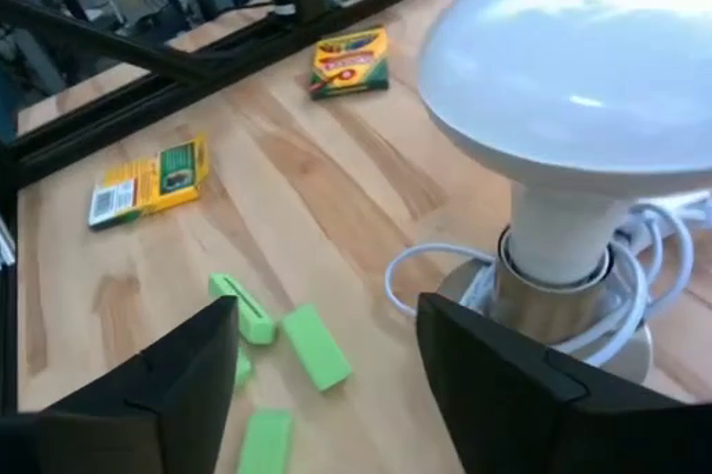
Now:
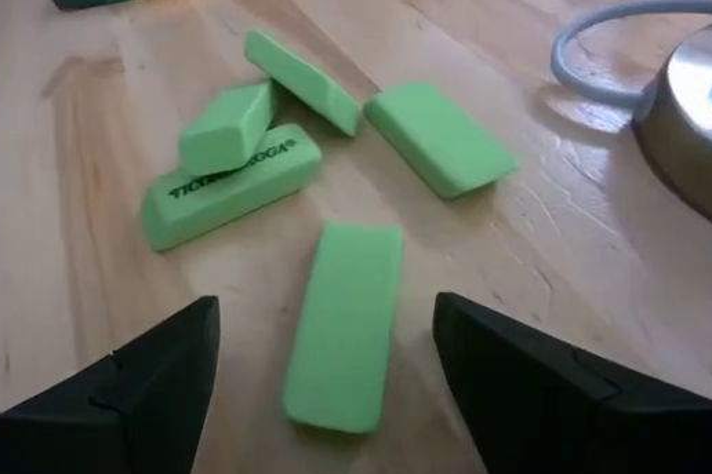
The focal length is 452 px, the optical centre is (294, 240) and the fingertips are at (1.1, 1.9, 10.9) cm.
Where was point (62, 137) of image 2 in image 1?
[108, 347]
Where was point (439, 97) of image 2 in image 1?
[316, 321]
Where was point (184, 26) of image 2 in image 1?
[174, 244]
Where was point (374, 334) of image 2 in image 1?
out of view
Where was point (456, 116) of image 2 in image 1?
[323, 337]
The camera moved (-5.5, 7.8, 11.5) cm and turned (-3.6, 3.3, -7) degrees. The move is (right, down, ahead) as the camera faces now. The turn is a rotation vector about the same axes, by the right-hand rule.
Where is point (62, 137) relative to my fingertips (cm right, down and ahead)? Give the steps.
Match in image 1: (108, 347)
Lens distortion: small
Without the rotation = (108, 347) rotated by (3.6, -3.3, 7) degrees = (69, 295)
Parallax in y = 295 - 137 = 158 px
Pixels from centre = 295 - 240 = 55 px
Depth = (focal length * move down - pixels from centre * move ahead) / parallax = (452 * 7.8 - 55 * 11.5) / 158 = (3525.6 - 632.5) / 158 = 2893.1 / 158 = 18.3 cm
Right of the camera = (x - centre x) * depth / focal length = (62 - 294) * 18.3 / 452 = -9.4 cm
Down from the camera = (y - centre y) * depth / focal length = (137 - 240) * 18.3 / 452 = -4.2 cm
From the fingertips = (right, down, depth) - fingertips = (-9.4, -4.2, 18.3) - (1.1, 1.9, 10.9) = (-10.5, -6.1, 7.4) cm
Between the fingers? no
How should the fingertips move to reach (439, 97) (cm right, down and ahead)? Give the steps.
Match in image 1: (316, 321)
Lens distortion: small
Without the rotation = (316, 321) rotated by (3.6, -3.3, 7) degrees = (282, 292)
Parallax in y = 292 - 97 = 195 px
Pixels from centre = 292 - 240 = 52 px
Depth = (focal length * move down - pixels from centre * move ahead) / parallax = (452 * 7.8 - 52 * 11.5) / 195 = (3525.6 - 598) / 195 = 2927.6 / 195 = 15.0 cm
Right of the camera = (x - centre x) * depth / focal length = (439 - 294) * 15.0 / 452 = 4.8 cm
Down from the camera = (y - centre y) * depth / focal length = (97 - 240) * 15.0 / 452 = -4.7 cm
From the fingertips = (right, down, depth) - fingertips = (4.8, -4.7, 15.0) - (1.1, 1.9, 10.9) = (3.7, -6.6, 4.1) cm
Between the fingers? no
